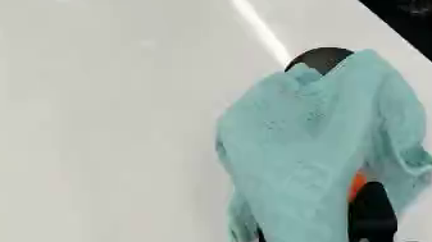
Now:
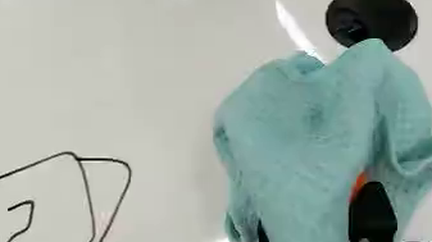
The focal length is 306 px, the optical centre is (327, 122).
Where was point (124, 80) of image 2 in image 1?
[61, 168]
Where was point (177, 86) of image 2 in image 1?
[117, 173]
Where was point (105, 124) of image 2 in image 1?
[36, 224]
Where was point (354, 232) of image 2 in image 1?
on the gripper
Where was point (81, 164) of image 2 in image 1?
out of view
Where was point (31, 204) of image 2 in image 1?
out of view
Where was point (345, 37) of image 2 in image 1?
hidden
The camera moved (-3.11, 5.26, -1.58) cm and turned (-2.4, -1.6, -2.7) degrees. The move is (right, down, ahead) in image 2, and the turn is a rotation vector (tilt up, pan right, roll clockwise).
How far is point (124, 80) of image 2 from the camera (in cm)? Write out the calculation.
Match in image 1: (61, 168)
Lens distortion: small
With the camera's turn undone = (61, 168) rotated by (2.4, 1.6, 2.7) degrees = (75, 142)
Shift in y = 142 − 80 = 62 px
Pixels from centre = 142 − 122 = 20 px
Depth = (focal length × move down − pixels from centre × move ahead) / shift = (306 × 5.26 − 20 × (-1.58)) / 62 = (1609.56 − (-31.6)) / 62 = 1641.16 / 62 = 26.5 cm
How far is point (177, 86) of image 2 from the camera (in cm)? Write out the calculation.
Match in image 1: (117, 173)
Lens distortion: small
With the camera's turn undone = (117, 173) rotated by (2.4, 1.6, 2.7) degrees = (129, 150)
Shift in y = 150 − 86 = 64 px
Pixels from centre = 150 − 122 = 28 px
Depth = (focal length × move down − pixels from centre × move ahead) / shift = (306 × 5.26 − 28 × (-1.58)) / 64 = (1609.56 − (-44.24)) / 64 = 1653.8 / 64 = 25.8 cm
